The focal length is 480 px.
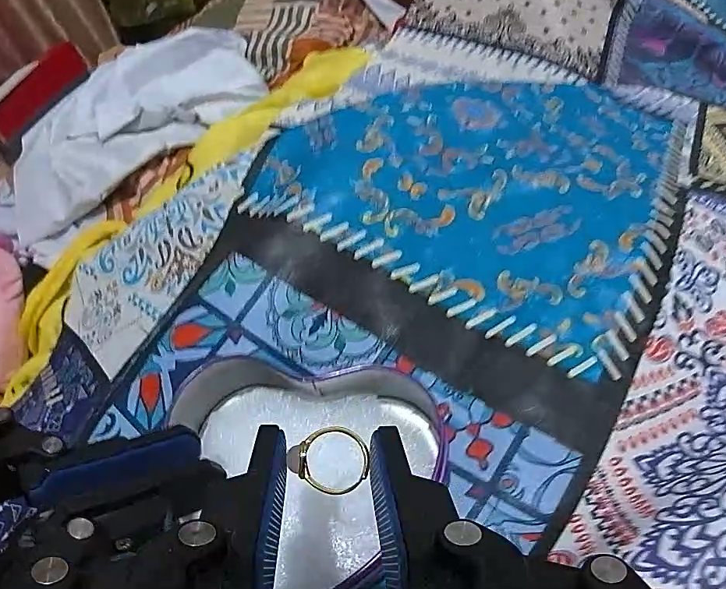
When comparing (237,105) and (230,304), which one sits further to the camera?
(237,105)

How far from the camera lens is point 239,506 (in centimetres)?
8.5

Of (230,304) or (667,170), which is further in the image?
(667,170)

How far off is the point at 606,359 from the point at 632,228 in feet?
0.239

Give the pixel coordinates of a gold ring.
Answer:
(334, 460)

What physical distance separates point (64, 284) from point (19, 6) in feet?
4.537

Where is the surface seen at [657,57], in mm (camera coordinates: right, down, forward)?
(326, -261, 408)

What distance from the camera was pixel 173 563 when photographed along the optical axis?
6.5cm

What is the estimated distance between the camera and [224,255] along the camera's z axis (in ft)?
0.802

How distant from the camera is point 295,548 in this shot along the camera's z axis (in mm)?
140

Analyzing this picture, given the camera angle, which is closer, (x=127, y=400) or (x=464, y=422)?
(x=464, y=422)

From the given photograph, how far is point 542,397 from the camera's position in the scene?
183mm

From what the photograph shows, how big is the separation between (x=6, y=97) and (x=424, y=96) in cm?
99.7

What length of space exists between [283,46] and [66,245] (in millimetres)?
530

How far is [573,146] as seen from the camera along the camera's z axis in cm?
26.4

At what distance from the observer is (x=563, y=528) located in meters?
0.150

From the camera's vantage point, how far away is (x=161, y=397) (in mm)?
207

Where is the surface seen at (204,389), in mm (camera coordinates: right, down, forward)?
(-60, 36, 174)
